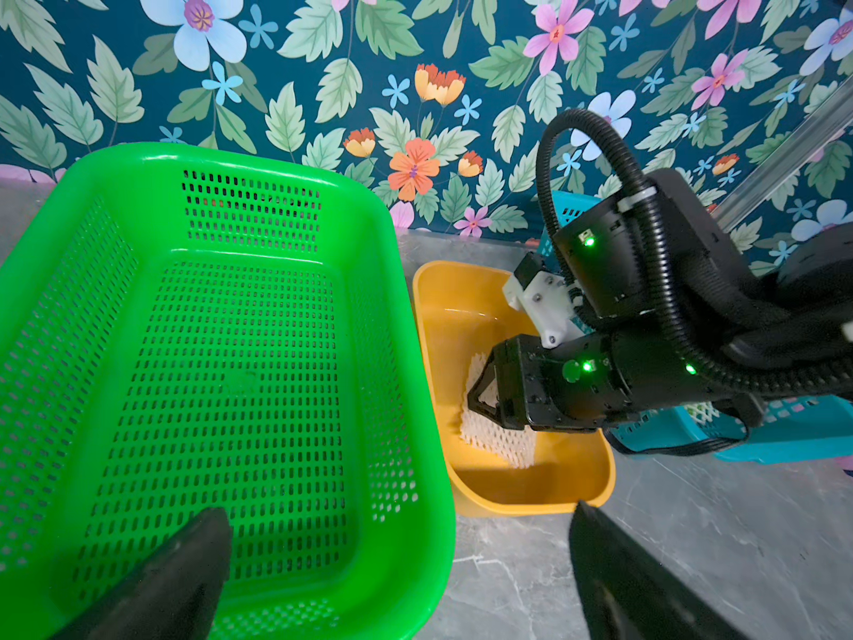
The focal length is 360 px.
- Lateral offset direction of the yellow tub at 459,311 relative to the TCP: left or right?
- Right.
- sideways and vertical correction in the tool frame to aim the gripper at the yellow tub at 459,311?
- Right: 0.066 m, down: 0.103 m.
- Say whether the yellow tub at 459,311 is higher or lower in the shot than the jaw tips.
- Higher.
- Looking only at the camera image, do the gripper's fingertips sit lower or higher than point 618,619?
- Higher.
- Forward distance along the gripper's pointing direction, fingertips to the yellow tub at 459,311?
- 0.343 m.
